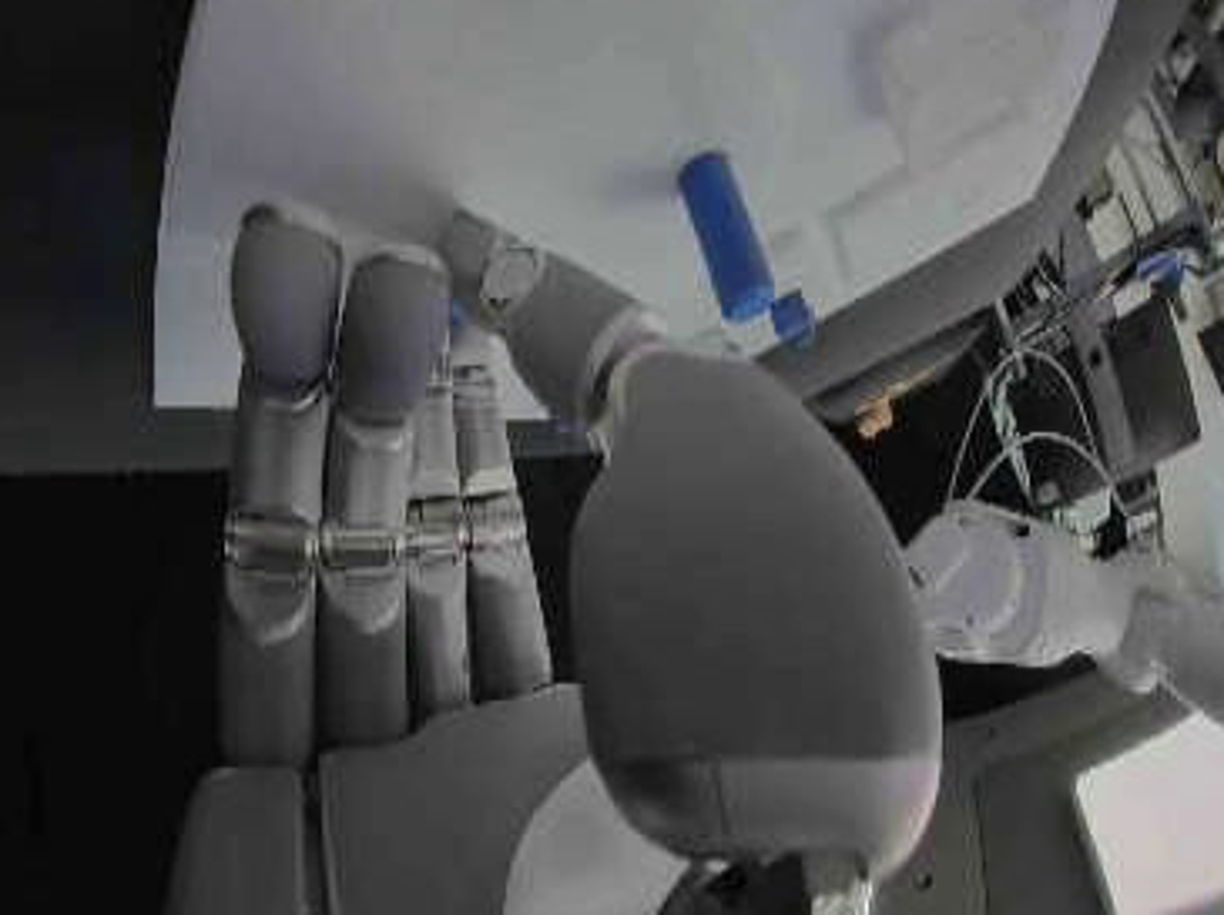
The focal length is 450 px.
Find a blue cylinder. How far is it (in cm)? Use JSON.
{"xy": [736, 263], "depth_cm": 11.0}
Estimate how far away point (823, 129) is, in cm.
12.9
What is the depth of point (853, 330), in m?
0.403
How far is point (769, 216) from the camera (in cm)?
17.2
